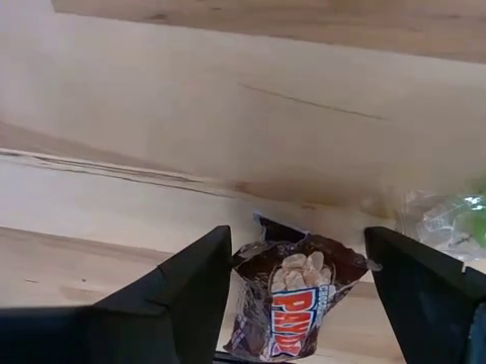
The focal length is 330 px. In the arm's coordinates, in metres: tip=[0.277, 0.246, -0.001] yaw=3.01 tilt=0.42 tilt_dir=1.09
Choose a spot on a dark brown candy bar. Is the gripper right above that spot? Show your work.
Dark brown candy bar: at (295, 294)
Going straight down, the gripper lands at: (307, 238)
Gap right in the picture ≈ -0.002 m
Gap up in the picture ≈ 0.006 m (as if seen from straight overhead; perspective puts the point's pixel below the landing spot)
Picture right, in the arm's axes = (cos(yaw), sin(yaw)) = (cos(3.01), sin(3.01)) = (-0.991, 0.131)
Picture up, in the arm's axes = (-sin(yaw), cos(yaw)) = (-0.131, -0.991)
Move = gap right × picture right + gap up × picture up = -0.002 × (-0.991, 0.131) + 0.006 × (-0.131, -0.991) = (0.001, -0.006) m
Goal = tip + move = (0.277, 0.246) + (0.001, -0.006) = (0.278, 0.240) m
Distance to move = √(0.001² + (-0.006)²) = 0.006 m
Lined up (within 0.02 m)? 0.006 < 0.02, so yes
